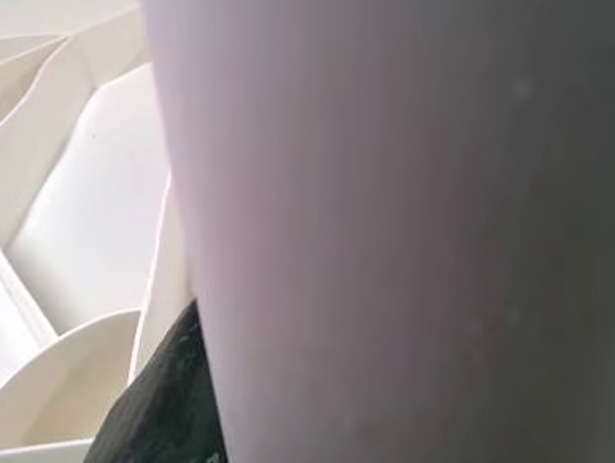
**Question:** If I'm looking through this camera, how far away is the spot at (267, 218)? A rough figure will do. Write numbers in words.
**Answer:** Five centimetres

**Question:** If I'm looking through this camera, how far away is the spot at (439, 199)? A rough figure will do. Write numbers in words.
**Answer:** Five centimetres

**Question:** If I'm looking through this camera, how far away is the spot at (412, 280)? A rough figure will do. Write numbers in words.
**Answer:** Five centimetres

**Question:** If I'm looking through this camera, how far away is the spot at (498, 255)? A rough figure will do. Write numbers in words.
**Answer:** Five centimetres

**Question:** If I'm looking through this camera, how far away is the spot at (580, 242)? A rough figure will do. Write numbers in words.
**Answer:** Five centimetres

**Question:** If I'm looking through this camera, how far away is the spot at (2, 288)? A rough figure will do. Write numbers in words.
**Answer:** Twenty centimetres

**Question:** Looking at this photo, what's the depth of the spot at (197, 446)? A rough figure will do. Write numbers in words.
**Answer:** Six centimetres

